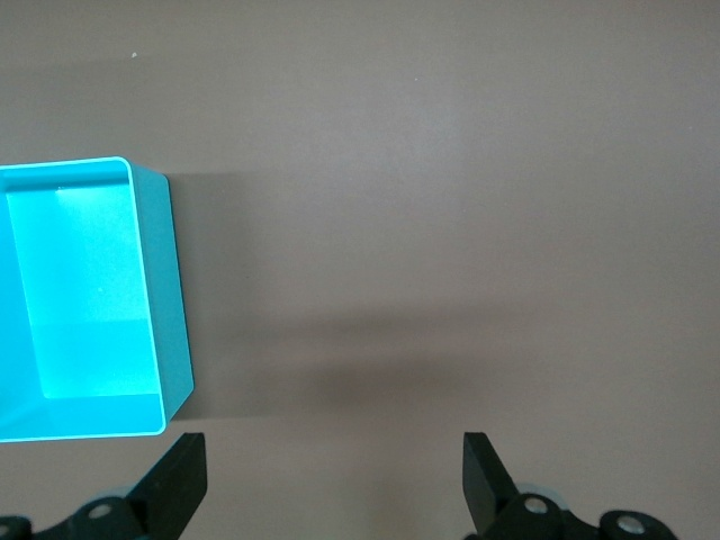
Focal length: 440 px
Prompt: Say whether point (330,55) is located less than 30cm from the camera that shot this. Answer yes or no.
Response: no

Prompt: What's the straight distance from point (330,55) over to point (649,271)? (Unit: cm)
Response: 48.9cm

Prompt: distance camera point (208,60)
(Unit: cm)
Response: 53.8cm

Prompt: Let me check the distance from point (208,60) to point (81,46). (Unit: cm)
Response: 16.2cm

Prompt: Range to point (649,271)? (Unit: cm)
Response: 55.8cm

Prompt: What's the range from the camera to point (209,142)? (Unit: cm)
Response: 55.4cm

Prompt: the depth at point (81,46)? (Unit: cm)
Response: 54.1cm

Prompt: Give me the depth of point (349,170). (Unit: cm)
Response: 55.3cm

